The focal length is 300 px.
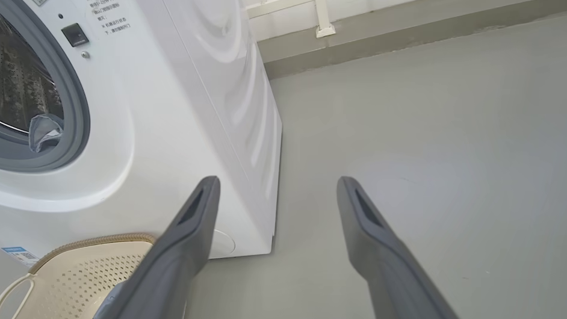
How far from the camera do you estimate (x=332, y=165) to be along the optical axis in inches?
26.62

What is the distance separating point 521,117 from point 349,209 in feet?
2.368

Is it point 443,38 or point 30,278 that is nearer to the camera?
point 30,278

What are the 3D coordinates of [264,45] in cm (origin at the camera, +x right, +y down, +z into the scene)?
(-7.0, -43.8, 112.0)

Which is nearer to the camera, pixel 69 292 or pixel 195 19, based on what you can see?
pixel 195 19

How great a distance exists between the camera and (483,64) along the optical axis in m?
0.799

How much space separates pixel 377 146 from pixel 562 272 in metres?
0.365

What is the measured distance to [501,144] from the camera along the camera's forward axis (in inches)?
23.29

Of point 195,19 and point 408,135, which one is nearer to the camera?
point 195,19

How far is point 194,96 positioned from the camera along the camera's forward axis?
0.333 meters

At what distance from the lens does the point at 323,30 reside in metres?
1.029

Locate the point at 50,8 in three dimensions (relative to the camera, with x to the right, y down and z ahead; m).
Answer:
(-0.231, -0.149, 0.269)

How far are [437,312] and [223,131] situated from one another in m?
0.359

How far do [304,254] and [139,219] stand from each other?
284 millimetres

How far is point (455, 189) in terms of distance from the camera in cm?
54.9

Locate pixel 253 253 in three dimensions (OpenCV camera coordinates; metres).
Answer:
(-0.051, 0.162, 0.529)

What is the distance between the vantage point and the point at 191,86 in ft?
1.081

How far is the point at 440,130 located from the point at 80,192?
27.81 inches

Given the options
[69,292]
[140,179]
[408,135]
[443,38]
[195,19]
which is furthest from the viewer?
[443,38]

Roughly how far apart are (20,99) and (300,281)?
1.853 feet

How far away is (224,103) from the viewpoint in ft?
1.369

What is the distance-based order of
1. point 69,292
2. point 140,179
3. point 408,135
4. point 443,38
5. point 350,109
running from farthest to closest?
point 443,38, point 350,109, point 408,135, point 69,292, point 140,179

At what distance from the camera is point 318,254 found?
0.529 meters
